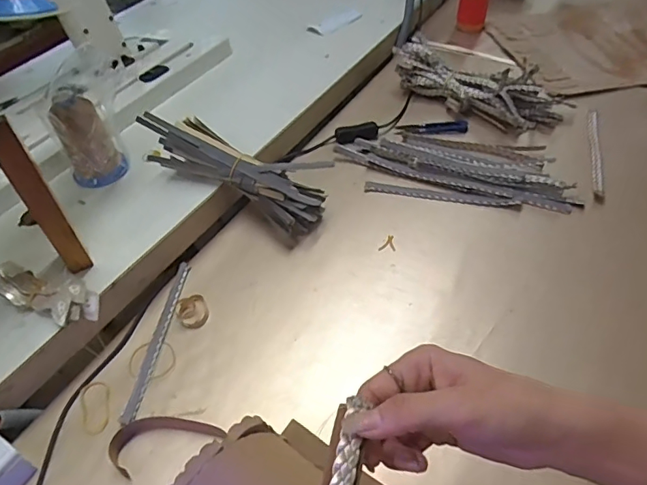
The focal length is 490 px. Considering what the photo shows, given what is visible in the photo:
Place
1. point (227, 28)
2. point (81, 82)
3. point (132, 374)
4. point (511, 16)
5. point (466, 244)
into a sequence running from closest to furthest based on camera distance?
point (132, 374), point (466, 244), point (81, 82), point (511, 16), point (227, 28)

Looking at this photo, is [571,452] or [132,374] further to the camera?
[132,374]

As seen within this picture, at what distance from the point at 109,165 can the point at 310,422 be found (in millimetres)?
398

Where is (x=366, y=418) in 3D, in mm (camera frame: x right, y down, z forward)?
(23, 94, 261)

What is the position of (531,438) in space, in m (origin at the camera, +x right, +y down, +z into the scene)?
(0.111, 0.105, 0.260)

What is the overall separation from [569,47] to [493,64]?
0.128 meters

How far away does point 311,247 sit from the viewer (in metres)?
0.586

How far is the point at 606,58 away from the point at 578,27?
0.117 meters

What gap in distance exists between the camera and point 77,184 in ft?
2.084

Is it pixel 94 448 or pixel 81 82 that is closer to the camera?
pixel 94 448

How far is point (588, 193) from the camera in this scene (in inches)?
22.93

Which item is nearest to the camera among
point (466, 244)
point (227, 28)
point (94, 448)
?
point (94, 448)

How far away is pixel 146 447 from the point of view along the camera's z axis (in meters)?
0.430

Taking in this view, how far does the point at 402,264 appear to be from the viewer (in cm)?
54.9

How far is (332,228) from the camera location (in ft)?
1.966

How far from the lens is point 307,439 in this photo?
1.359 feet

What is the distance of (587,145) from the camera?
0.653 m

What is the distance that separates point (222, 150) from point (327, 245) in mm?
169

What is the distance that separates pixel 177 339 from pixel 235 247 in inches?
5.24

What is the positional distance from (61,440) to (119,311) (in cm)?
13.1

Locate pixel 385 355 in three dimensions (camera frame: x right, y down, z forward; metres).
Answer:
(0.061, 0.110, 0.476)

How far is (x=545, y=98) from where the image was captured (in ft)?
2.295

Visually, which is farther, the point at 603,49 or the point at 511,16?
the point at 511,16
